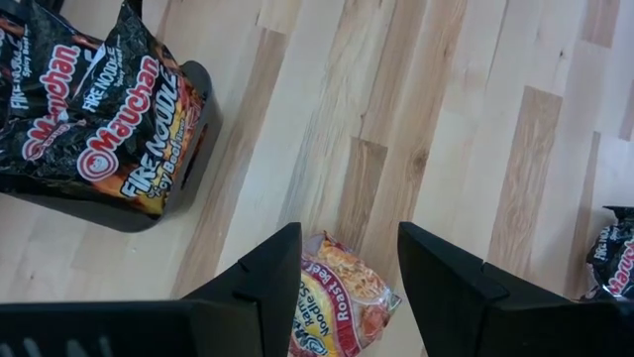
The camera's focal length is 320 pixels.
In the wrist camera image, pointing straight at the packet at x=337, y=303 requires the gripper to move down.
